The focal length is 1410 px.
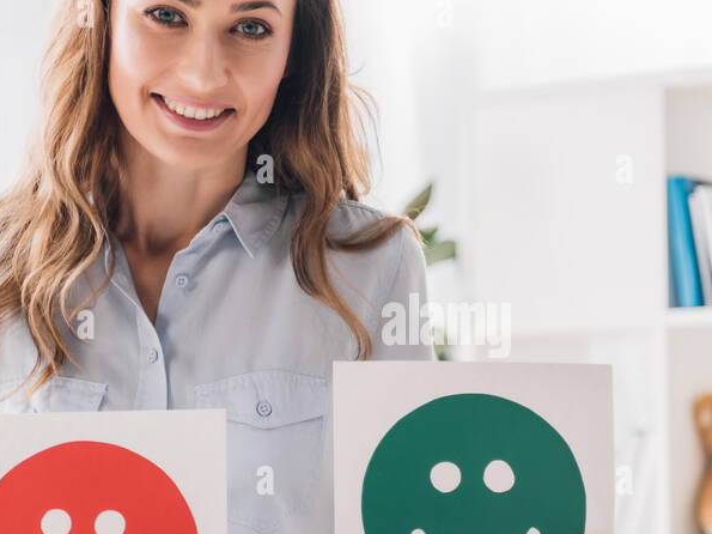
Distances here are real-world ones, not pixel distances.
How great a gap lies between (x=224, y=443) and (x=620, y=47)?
5.81ft

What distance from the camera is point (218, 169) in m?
1.23

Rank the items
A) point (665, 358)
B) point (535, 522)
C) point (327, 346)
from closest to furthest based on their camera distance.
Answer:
point (535, 522)
point (327, 346)
point (665, 358)

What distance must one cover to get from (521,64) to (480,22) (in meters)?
0.12

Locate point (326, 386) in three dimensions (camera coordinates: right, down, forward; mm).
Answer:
(-25, 100, 1179)

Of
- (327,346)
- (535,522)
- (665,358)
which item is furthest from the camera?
(665,358)

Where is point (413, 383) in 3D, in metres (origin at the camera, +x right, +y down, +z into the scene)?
(0.04, 0.08, 1.01)

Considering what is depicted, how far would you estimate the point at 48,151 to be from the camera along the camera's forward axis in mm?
1237

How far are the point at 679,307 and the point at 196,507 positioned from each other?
127cm

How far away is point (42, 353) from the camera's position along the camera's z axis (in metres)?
1.17

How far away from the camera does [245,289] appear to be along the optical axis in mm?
1197

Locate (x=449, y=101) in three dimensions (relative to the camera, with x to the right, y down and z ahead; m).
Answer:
(0.18, -0.32, 2.78)

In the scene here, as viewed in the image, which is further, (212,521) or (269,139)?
(269,139)

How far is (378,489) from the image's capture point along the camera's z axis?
1.01 metres

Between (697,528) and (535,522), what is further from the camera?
(697,528)

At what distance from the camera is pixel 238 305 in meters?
1.19

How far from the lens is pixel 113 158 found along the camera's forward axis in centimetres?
126

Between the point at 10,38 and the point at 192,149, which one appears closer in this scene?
the point at 192,149

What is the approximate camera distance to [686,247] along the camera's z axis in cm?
210

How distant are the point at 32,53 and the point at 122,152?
0.95 metres

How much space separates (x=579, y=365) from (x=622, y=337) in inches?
47.9

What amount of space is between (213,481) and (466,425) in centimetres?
19

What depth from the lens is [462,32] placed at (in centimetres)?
276
